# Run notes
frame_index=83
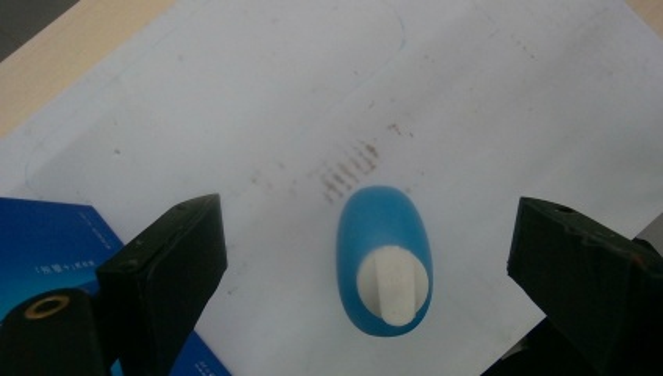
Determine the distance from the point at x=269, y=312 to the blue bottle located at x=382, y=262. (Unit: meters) 0.223
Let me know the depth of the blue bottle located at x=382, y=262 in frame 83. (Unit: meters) 0.155
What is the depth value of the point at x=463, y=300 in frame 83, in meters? 0.338
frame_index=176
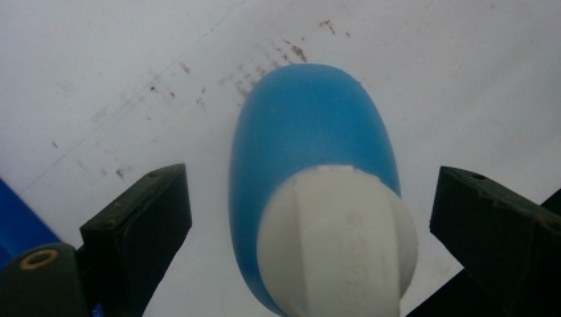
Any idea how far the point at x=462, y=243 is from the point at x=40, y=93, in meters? 0.303
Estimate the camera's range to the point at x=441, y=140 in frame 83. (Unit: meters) 0.350
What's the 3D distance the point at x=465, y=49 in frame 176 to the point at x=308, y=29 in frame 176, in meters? 0.136
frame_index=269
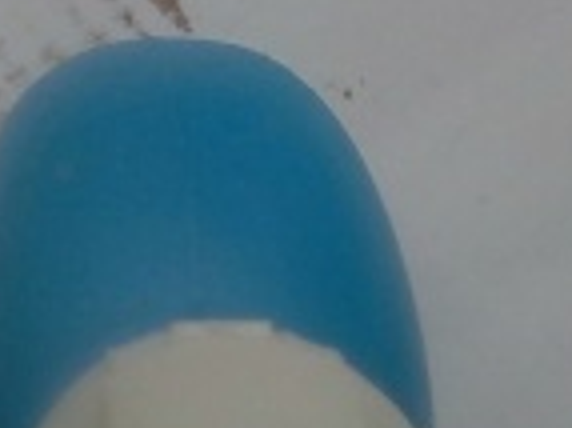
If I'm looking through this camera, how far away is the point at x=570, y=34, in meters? 0.277
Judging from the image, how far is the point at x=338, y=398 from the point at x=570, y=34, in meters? 0.239
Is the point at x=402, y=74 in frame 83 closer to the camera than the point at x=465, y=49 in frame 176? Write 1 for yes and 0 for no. 0
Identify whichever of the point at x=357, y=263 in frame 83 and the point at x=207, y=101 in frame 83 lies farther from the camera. point at x=207, y=101 in frame 83
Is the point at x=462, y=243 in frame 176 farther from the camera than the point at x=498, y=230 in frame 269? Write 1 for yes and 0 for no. 0
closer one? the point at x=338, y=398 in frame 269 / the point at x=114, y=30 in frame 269 point at x=338, y=398 in frame 269
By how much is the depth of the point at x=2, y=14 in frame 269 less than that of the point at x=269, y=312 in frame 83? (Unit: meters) 0.098
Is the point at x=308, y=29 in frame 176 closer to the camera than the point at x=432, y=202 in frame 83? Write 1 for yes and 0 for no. 1
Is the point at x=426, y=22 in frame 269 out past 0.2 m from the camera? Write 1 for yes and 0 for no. 1
